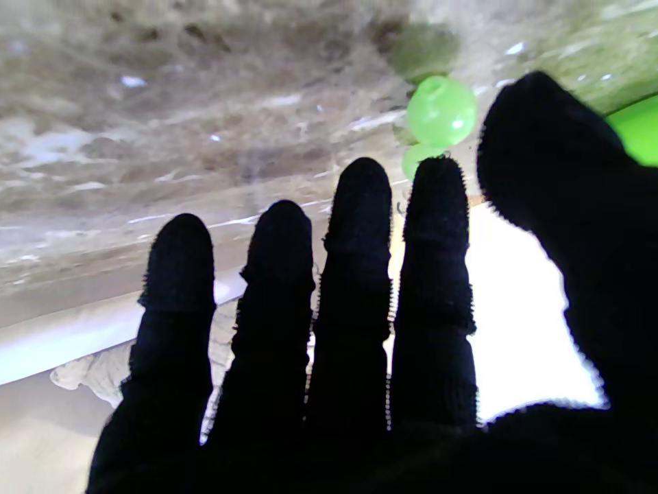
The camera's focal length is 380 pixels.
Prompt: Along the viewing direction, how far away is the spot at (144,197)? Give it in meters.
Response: approx. 0.152m

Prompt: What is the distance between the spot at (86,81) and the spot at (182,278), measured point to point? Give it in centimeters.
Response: approx. 5.0cm

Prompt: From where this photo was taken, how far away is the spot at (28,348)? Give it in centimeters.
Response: approx. 33.2cm

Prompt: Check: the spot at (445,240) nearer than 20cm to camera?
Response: yes

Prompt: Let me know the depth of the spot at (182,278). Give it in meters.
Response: approx. 0.100m

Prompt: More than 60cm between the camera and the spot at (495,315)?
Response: no

